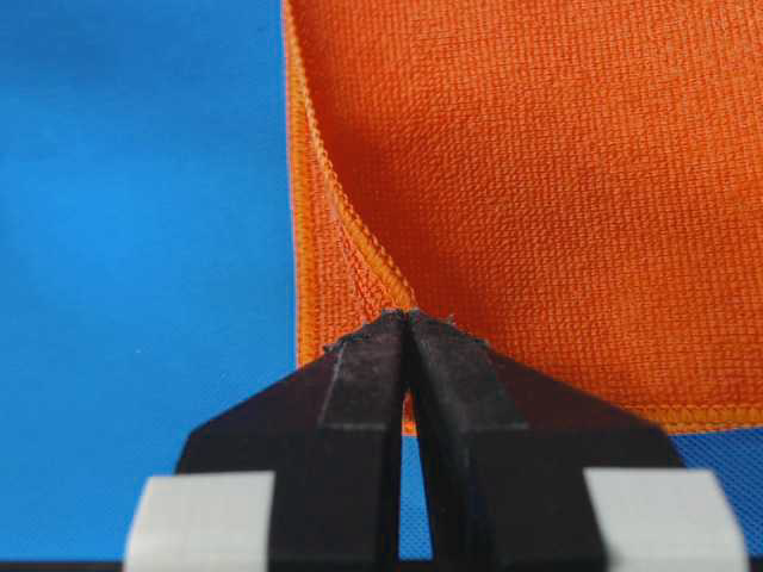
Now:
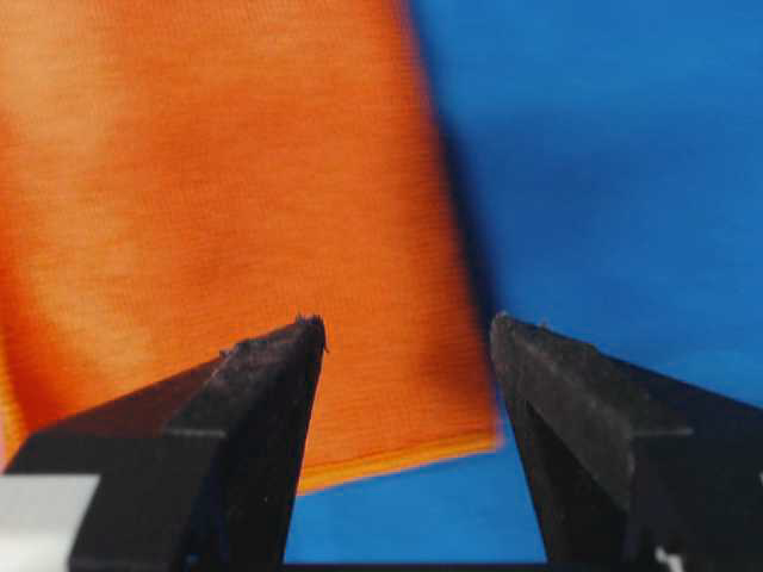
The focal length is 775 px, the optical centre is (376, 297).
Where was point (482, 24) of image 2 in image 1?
out of view
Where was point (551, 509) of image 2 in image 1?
on the gripper
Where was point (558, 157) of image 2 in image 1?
out of view
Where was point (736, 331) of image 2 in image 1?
out of view
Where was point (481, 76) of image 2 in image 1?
out of view
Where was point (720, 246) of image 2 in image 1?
out of view
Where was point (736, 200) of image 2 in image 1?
out of view
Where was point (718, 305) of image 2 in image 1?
out of view
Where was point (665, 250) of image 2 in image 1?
out of view
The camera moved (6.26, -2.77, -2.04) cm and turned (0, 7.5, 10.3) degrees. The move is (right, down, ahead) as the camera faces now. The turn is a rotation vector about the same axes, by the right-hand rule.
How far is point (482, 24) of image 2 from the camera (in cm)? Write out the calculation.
In image 1: out of view, so can't triangulate
Depth ≈ 22.0 cm
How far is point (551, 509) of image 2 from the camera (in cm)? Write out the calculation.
In image 1: it moves with the camera, so can't triangulate
Depth ≈ 13.6 cm
